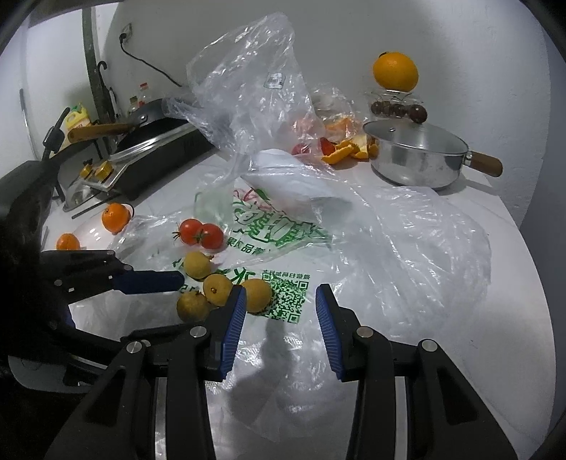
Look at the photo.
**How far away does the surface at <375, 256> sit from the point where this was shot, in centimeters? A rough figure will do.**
15 centimeters

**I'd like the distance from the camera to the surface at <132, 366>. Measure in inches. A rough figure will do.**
2 inches

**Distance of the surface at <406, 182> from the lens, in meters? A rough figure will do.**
0.26 meters

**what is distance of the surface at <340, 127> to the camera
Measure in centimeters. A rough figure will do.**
36 centimeters

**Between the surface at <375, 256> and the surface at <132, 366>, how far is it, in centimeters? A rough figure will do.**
16 centimeters

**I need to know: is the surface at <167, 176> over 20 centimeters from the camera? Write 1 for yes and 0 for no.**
1

